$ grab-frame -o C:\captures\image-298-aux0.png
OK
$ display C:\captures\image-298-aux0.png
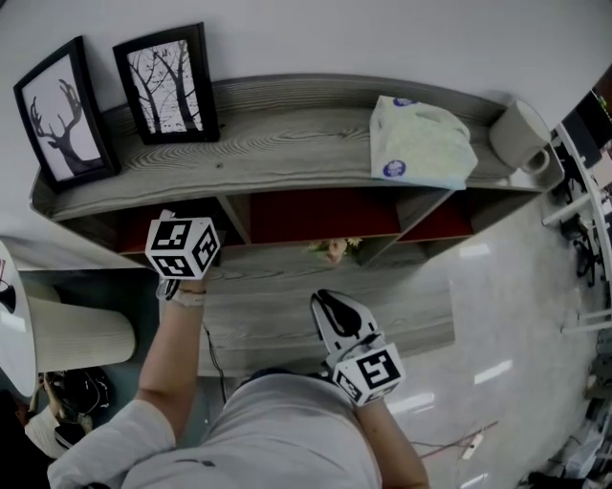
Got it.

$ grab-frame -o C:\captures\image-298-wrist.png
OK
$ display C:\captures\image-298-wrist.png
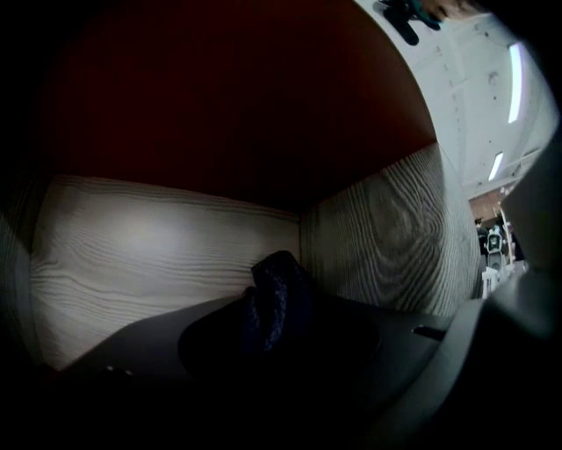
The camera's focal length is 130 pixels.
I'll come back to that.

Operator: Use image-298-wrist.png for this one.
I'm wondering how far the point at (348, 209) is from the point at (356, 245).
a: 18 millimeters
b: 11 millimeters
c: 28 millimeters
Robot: c
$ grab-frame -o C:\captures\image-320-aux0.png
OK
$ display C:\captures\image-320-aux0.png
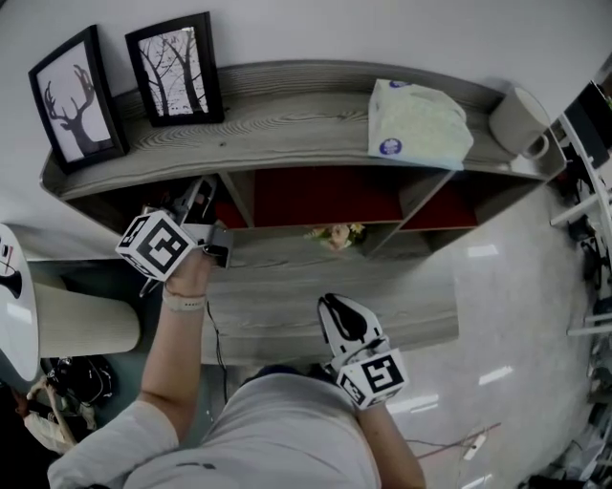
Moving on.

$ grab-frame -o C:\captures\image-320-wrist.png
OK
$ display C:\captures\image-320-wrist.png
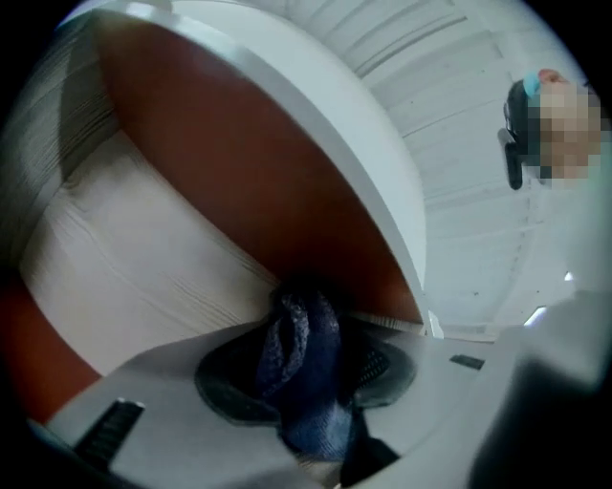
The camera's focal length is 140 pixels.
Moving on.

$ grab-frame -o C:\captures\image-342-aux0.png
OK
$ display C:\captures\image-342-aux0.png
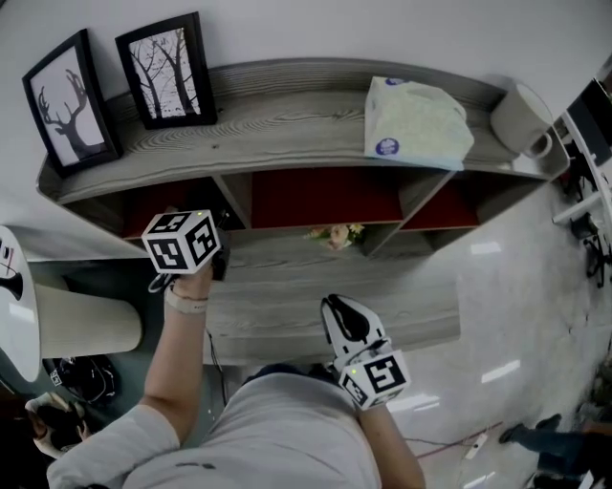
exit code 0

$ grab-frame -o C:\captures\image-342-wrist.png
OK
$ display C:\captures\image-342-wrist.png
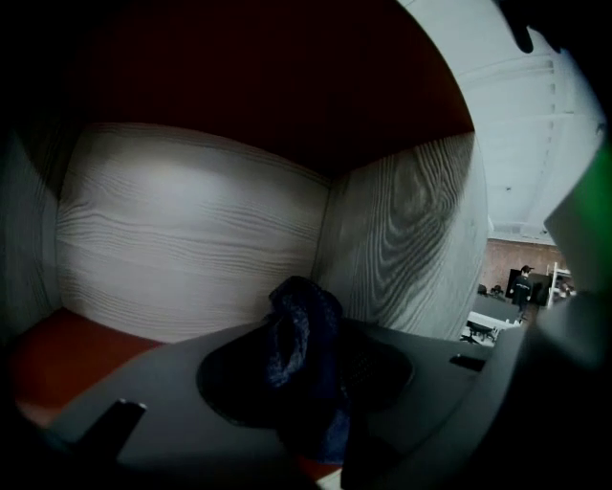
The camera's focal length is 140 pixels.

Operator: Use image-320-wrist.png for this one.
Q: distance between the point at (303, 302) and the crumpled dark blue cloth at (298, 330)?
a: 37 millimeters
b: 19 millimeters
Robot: b
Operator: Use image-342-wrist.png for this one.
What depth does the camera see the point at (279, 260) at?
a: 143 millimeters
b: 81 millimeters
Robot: a
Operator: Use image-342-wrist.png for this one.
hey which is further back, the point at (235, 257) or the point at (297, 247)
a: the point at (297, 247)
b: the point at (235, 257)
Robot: a
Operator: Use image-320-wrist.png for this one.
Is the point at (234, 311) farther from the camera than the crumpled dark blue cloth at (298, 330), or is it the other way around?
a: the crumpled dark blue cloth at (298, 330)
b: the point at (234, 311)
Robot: b
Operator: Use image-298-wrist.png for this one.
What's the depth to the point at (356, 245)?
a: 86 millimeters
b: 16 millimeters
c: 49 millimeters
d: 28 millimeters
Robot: a
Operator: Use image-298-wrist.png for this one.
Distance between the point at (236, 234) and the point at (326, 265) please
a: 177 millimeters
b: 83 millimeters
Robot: b
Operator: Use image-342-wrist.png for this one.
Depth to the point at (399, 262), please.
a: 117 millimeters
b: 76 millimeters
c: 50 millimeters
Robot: b
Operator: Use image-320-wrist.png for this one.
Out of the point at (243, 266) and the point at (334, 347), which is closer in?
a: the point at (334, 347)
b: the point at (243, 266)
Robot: a
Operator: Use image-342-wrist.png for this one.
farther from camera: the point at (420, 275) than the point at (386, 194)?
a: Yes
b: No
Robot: b
